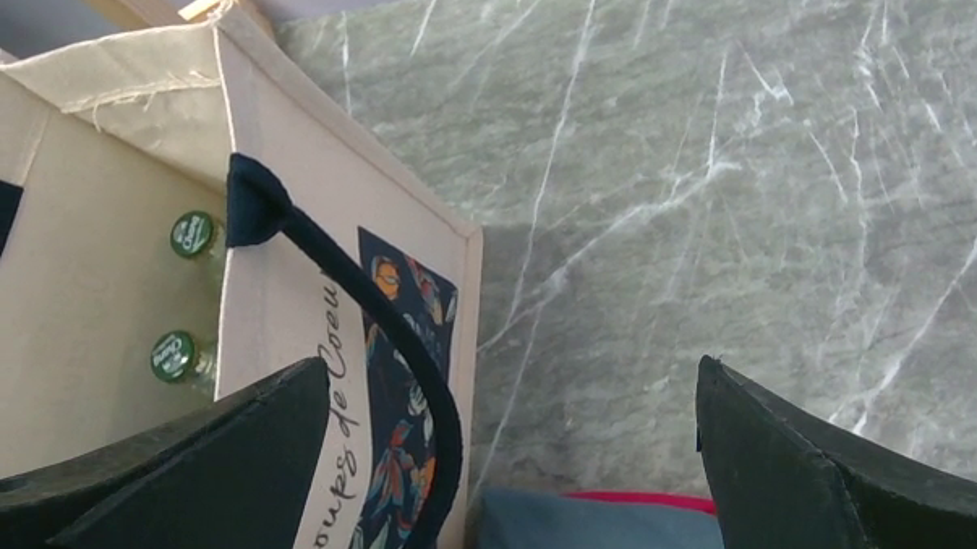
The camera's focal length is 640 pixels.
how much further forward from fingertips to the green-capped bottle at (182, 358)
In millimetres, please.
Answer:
100
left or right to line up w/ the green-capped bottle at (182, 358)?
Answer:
left
